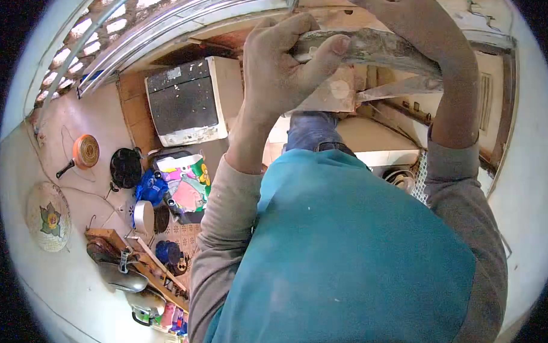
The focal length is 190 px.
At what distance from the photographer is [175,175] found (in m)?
1.254

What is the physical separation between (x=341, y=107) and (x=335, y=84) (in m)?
0.090

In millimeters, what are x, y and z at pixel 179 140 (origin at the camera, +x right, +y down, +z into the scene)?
(-673, -219, 1180)

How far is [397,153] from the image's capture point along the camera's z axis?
120.0cm

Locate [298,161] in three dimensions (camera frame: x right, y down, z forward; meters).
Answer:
(0.047, -0.019, 0.361)

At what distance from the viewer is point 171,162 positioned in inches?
47.76

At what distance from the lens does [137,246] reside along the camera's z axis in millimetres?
845

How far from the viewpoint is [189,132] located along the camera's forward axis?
1.140 meters

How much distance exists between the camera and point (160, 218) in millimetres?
1249

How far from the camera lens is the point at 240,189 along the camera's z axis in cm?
23.1

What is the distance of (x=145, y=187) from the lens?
43.20 inches

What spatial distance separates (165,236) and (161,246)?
113 mm

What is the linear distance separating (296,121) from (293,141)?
3.91 inches

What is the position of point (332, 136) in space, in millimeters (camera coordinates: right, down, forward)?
(167, -100, 511)

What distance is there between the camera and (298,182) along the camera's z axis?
298 millimetres
